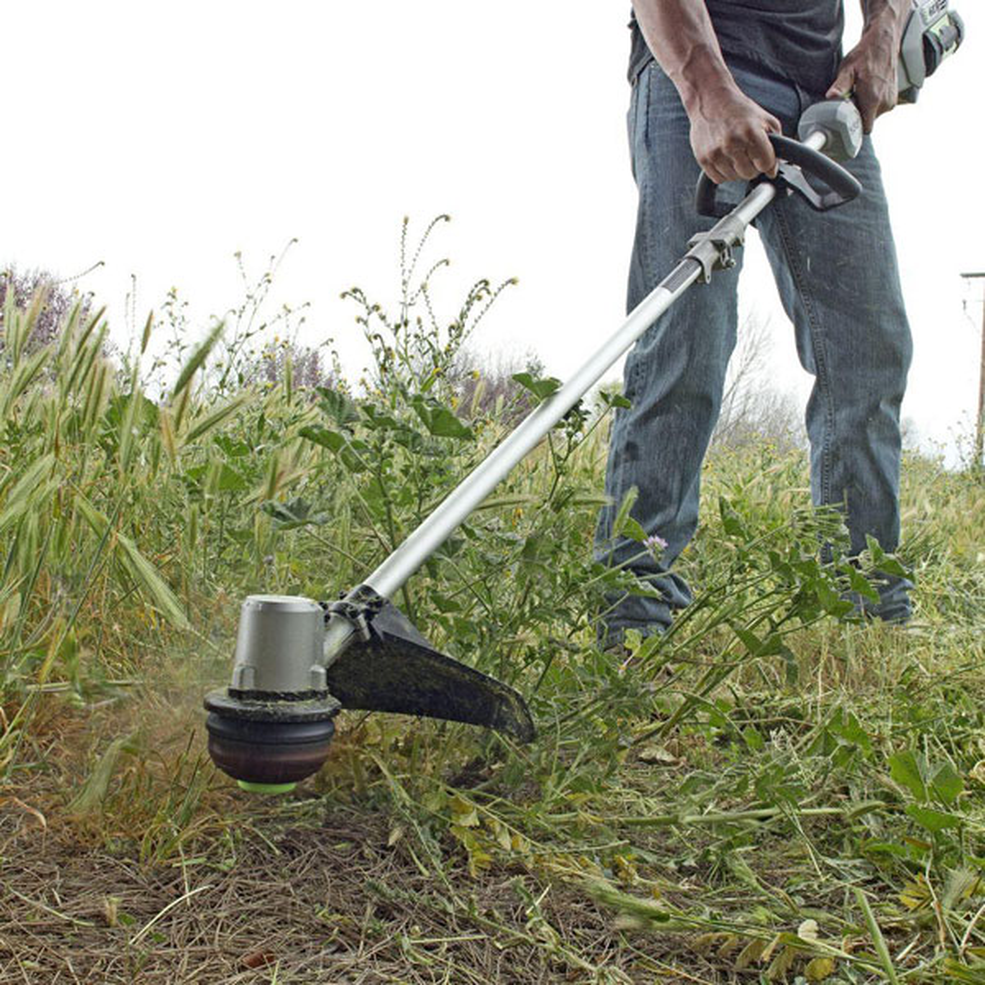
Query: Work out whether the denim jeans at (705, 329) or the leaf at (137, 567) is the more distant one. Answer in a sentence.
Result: From the camera's viewpoint, the farther of the denim jeans at (705, 329) and the leaf at (137, 567) is the denim jeans.
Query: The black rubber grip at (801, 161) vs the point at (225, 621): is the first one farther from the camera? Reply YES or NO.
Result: YES
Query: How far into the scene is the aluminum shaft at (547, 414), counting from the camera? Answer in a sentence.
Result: The camera is separated from the aluminum shaft at (547, 414) by 172.4 centimetres.
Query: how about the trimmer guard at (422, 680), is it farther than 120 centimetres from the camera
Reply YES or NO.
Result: YES
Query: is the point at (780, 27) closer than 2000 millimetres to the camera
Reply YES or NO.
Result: NO
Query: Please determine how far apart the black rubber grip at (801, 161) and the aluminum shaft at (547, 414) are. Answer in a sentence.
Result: The distance from the black rubber grip at (801, 161) to the aluminum shaft at (547, 414) is 66.2 centimetres.
